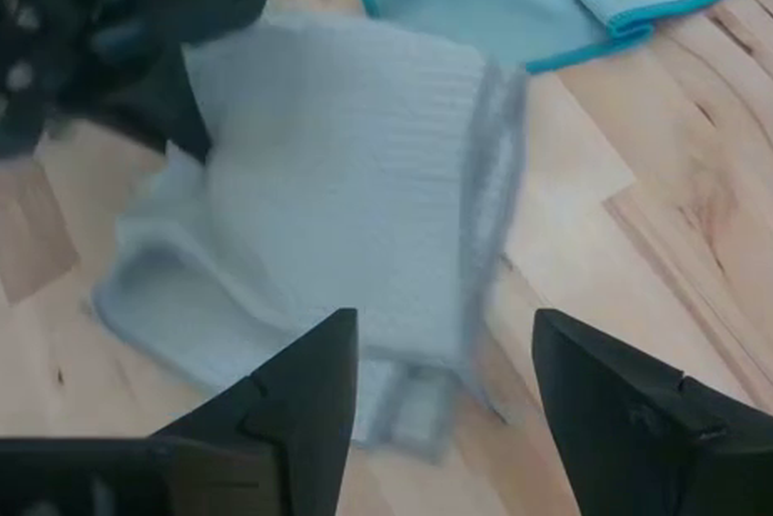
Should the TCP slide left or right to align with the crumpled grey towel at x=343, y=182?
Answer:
left
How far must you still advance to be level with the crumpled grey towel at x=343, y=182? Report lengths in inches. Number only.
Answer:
5.9
